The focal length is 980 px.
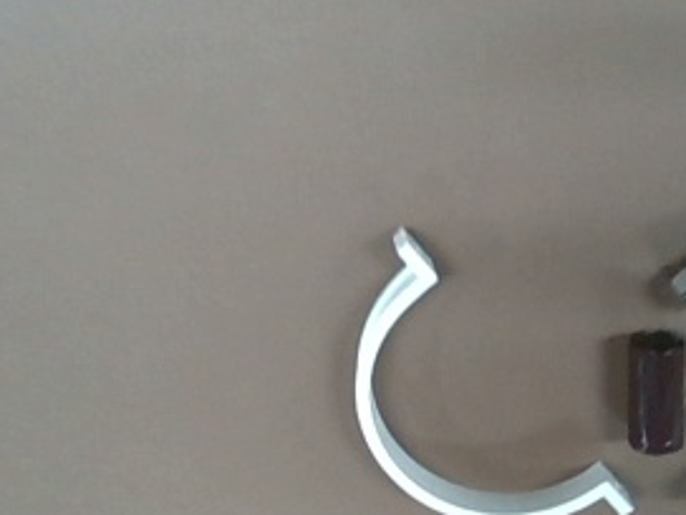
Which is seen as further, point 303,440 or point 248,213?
point 303,440

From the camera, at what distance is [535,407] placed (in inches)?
20.84

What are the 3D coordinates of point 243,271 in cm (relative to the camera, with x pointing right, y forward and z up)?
(-5.1, 51.6, -0.8)

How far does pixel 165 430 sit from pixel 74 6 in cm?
22.6

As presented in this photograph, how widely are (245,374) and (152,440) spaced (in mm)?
68

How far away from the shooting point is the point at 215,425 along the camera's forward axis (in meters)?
0.543

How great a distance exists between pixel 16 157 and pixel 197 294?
11.2 centimetres

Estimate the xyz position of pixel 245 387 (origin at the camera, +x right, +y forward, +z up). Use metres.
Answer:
(-0.052, 0.535, -0.072)

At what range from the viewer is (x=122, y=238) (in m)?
0.514

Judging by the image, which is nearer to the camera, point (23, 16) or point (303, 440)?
point (23, 16)

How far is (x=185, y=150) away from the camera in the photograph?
0.499 metres

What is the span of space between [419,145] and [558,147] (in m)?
0.069

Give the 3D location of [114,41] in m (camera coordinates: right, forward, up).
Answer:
(-0.109, 0.486, 0.103)

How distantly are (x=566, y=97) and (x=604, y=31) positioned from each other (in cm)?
3.5

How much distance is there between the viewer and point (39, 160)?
505 millimetres

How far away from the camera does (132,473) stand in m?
0.554

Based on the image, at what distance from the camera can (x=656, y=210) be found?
1.622 feet

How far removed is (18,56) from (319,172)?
154 mm

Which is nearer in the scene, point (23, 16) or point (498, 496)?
point (23, 16)

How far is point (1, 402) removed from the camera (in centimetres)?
54.6

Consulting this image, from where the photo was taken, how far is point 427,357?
0.524 m
